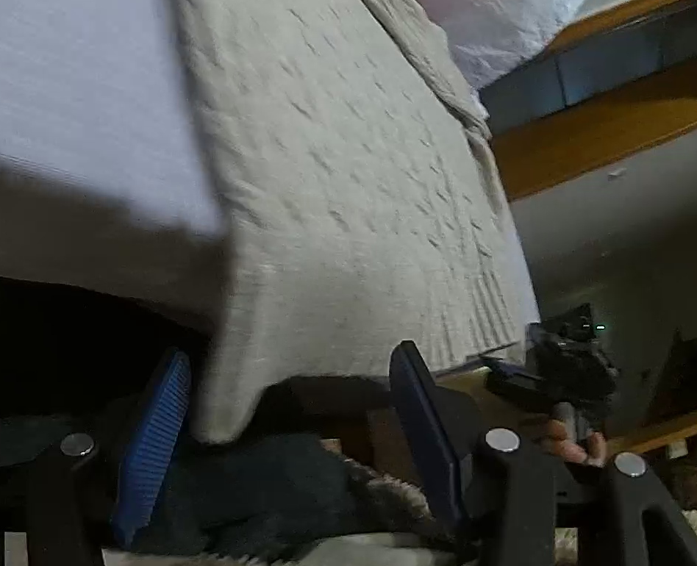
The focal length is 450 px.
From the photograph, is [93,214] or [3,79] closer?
[3,79]

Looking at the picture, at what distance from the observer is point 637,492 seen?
2.55 inches

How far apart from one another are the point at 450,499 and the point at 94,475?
65 millimetres

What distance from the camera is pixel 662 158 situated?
5.512ft

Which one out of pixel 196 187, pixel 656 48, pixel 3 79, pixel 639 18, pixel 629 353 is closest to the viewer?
pixel 3 79

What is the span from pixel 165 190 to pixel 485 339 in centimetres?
28.8

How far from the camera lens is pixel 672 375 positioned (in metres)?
3.384

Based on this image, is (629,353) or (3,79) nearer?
(3,79)

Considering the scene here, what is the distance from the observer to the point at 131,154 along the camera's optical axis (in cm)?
8.3

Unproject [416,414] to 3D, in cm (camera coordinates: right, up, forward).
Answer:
(1.6, -3.0, 10.1)

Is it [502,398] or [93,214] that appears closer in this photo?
[93,214]

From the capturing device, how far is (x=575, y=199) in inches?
77.77

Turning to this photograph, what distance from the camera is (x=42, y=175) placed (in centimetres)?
6.4

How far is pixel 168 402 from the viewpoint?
0.095m

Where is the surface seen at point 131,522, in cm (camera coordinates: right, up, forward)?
(-3.8, -4.5, 6.8)

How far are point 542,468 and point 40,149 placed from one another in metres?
0.107

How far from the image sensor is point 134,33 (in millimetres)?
90

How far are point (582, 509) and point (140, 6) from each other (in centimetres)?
15.4

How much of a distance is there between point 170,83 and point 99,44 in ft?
0.073

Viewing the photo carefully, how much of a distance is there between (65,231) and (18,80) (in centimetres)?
3.3

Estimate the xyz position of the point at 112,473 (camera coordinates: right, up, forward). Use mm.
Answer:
(-42, -36, 70)

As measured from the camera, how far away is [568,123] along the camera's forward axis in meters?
1.758

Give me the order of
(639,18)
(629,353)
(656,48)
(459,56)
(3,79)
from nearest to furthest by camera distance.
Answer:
1. (3,79)
2. (459,56)
3. (639,18)
4. (656,48)
5. (629,353)
